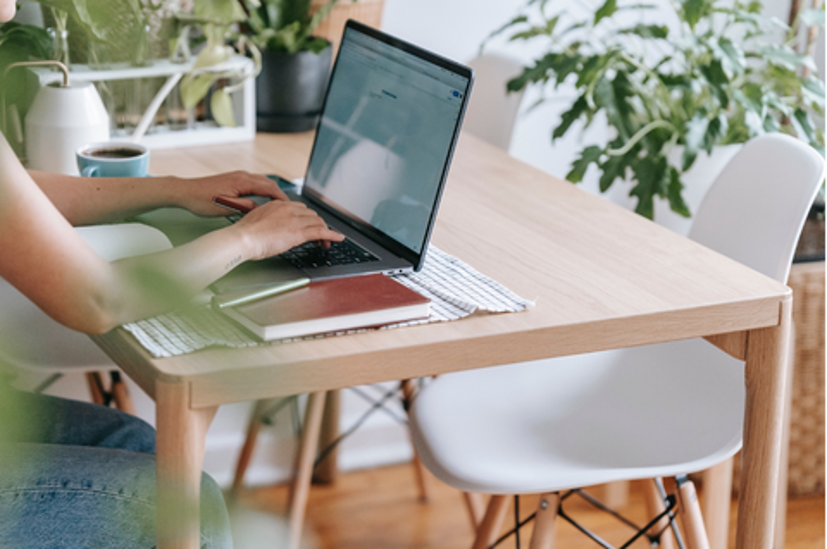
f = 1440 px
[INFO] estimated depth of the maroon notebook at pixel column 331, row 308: 57.9 in
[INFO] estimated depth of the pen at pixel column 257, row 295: 58.5 in
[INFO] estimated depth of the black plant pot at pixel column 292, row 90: 94.5 in
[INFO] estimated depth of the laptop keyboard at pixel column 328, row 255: 64.4 in
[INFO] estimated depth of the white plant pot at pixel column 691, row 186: 100.0 in
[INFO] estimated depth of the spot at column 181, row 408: 54.6 in
